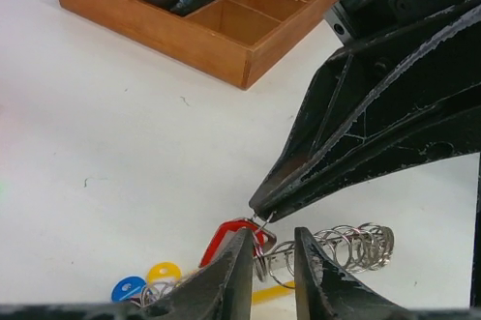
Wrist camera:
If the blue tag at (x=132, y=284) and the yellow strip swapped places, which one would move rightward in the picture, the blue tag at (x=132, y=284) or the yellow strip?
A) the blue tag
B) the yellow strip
A
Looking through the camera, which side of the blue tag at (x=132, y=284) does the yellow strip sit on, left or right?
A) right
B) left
A
